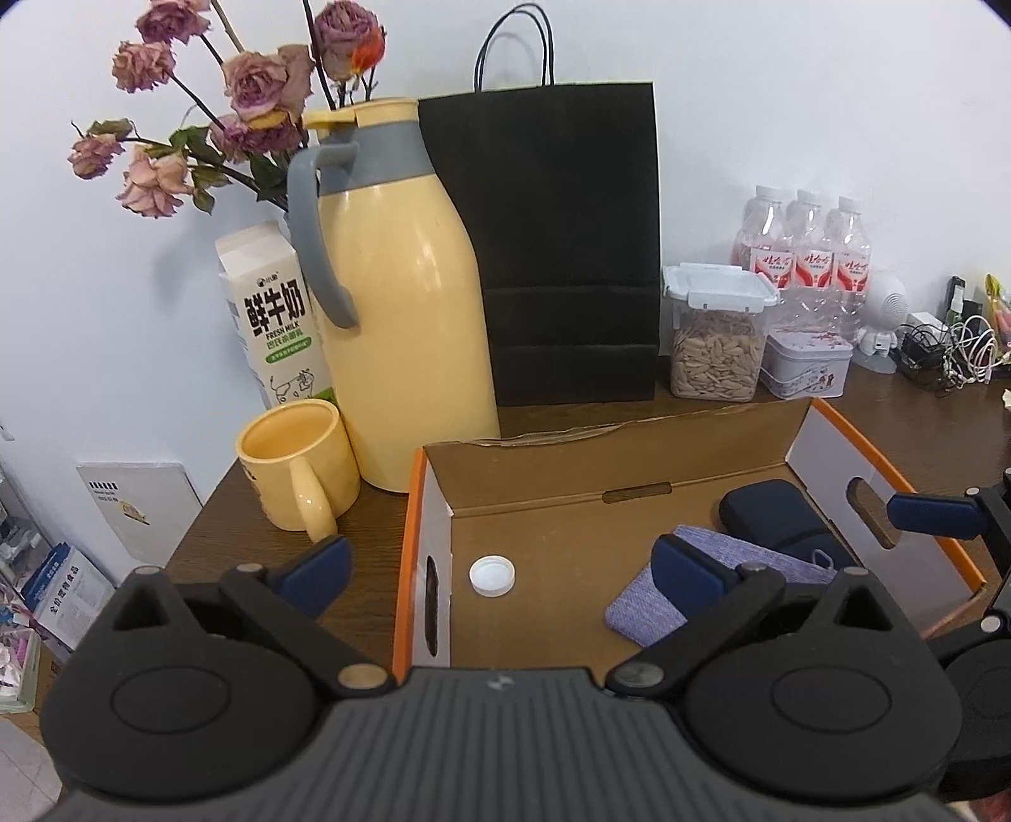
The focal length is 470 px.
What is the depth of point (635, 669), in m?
0.06
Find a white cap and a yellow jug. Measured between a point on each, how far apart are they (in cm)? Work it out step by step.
White cap: at (493, 575), depth ≈ 30.4 cm
Yellow jug: at (380, 241), depth ≈ 29.8 cm
Gap across the image ≈ 23.8 cm
Depth gap = 30.4 - 29.8 = 0.6 cm
Straight-line distance = √(gap across the image² + depth gap²) = √(23.8² + 0.6²) = 23.8 cm
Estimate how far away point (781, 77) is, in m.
0.38
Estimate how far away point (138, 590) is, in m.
0.07
